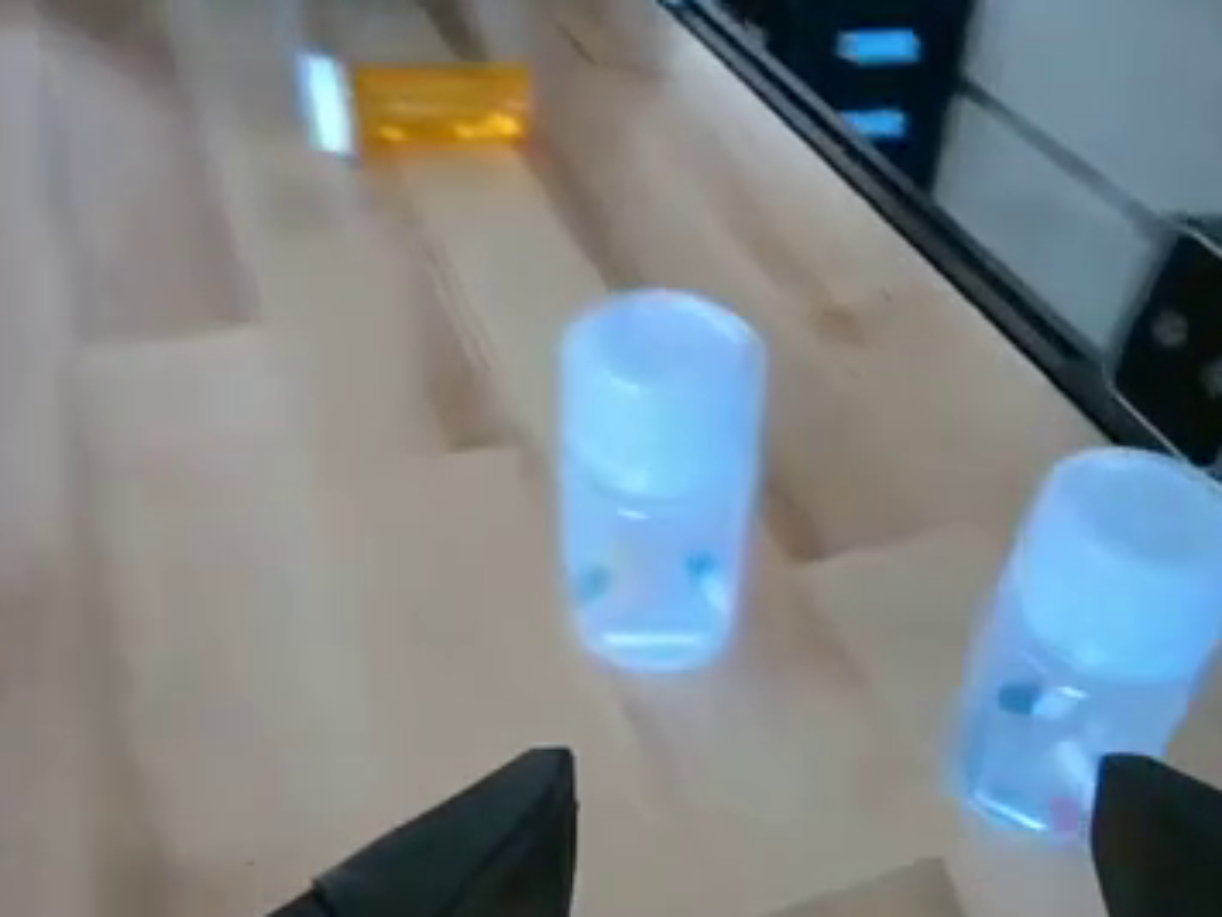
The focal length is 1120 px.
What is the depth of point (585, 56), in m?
0.418
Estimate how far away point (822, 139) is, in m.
0.387
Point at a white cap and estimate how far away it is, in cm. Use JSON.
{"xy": [660, 358], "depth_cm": 17.3}
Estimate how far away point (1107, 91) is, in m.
2.286
